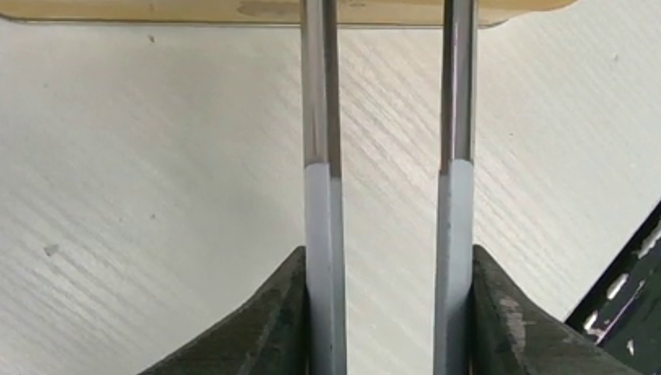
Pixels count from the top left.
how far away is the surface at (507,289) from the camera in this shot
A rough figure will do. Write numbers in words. One hundred fourteen millimetres
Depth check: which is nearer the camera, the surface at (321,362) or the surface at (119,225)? The surface at (321,362)
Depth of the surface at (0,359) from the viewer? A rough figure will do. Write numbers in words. Two hundred nineteen millimetres
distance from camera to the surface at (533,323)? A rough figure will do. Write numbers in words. Ninety-nine millimetres
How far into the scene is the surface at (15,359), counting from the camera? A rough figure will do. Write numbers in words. Two hundred twenty millimetres
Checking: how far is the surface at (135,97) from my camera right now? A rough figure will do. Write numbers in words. Two hundred twenty millimetres
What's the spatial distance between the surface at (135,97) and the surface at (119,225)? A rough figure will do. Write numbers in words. Forty millimetres
